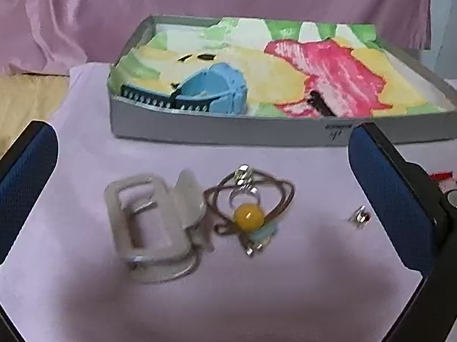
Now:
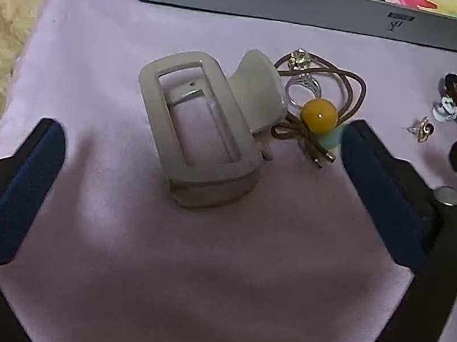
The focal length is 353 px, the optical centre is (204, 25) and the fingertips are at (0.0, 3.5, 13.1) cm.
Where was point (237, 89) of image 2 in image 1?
[176, 198]
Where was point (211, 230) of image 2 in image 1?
[160, 298]
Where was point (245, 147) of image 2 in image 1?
[178, 238]
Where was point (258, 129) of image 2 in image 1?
[189, 225]
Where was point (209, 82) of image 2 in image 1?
[156, 194]
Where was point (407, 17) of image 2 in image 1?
[345, 125]
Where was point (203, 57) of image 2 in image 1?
[153, 176]
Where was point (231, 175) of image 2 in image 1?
[167, 256]
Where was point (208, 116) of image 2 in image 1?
[162, 221]
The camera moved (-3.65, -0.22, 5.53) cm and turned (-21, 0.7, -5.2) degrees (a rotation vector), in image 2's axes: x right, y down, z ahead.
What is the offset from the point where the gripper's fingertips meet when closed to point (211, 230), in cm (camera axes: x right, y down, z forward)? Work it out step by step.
In image 1: (160, 298)
Lens distortion: too large to triangulate
Depth by eye: about 11.9 cm
Right of the camera: about 0.3 cm
Down from the camera: about 7.9 cm
From the fingertips = (right, down, depth) - fingertips = (0.3, 7.9, 11.9) - (0.0, 3.5, 13.1) = (0.3, 4.4, -1.2) cm
Would the fingertips close on that exact spot? no
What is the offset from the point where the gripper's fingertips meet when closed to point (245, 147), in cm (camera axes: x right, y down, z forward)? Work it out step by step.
In image 1: (178, 238)
Lens distortion: too large to triangulate
Depth by eye: about 12.2 cm
Right of the camera: about 1.5 cm
Down from the camera: about 4.4 cm
From the fingertips = (right, down, depth) - fingertips = (1.5, 4.4, 12.2) - (0.0, 3.5, 13.1) = (1.5, 0.9, -0.9) cm
Would the fingertips close on that exact spot? yes
